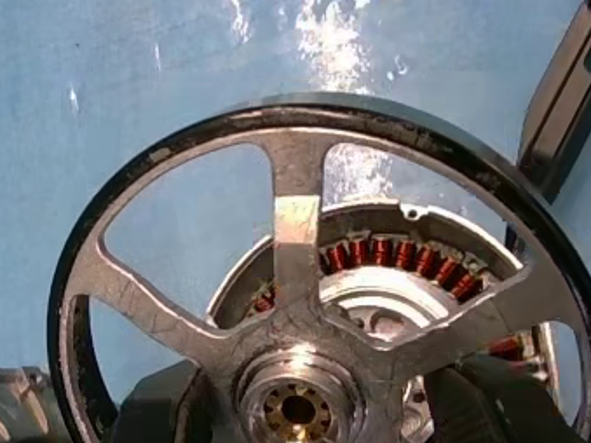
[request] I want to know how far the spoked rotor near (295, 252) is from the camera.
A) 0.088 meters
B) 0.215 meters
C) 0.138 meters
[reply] A)
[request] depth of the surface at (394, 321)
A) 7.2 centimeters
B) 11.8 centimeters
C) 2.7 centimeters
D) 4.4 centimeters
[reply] B)
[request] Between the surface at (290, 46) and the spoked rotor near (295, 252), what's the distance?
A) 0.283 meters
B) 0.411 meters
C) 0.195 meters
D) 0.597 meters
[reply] C)
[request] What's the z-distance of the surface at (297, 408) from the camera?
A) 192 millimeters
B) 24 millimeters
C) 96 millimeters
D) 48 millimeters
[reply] C)
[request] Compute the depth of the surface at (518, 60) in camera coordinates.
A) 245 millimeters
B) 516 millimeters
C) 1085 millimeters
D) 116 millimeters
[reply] A)
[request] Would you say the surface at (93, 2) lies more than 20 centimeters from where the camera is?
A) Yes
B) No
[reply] A)
